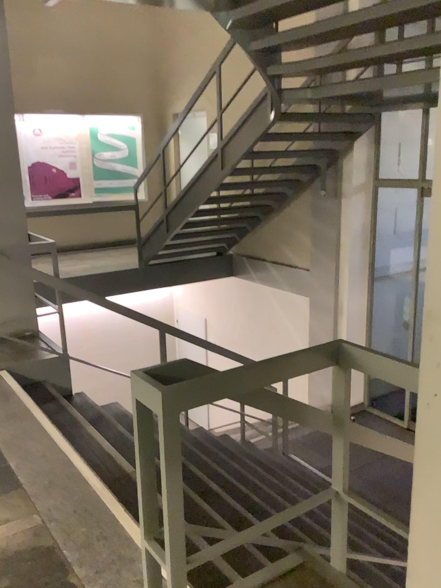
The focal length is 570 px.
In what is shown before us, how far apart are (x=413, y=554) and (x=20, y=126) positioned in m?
4.44

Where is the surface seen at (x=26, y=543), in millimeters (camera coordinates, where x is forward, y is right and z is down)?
(2288, -791, 1014)

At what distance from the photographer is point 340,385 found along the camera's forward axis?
1.95 metres

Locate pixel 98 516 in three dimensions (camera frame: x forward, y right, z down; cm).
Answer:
(247, -54, 98)

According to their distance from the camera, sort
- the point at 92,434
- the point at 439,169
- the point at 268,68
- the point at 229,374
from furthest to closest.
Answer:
1. the point at 268,68
2. the point at 92,434
3. the point at 229,374
4. the point at 439,169

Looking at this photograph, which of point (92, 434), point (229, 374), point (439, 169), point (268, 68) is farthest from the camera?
point (268, 68)

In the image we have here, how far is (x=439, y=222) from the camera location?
3.55 ft

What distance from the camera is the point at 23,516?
2.46 meters

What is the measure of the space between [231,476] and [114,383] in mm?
1289

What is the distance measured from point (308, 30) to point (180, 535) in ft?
11.6

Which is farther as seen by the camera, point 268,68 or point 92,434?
point 268,68

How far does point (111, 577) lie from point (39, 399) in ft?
6.50

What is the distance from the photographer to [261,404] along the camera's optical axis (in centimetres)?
179

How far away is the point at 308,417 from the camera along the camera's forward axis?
206cm

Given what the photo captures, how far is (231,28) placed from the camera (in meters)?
4.53

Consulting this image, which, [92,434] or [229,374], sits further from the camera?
[92,434]

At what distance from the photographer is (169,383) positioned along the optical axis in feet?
5.66

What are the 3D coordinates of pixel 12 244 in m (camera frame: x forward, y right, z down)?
(4.69, -1.73, -0.41)

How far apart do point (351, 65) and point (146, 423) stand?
3.37 m

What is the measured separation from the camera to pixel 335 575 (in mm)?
2020

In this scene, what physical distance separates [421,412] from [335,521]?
0.95m

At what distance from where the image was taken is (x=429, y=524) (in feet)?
4.01
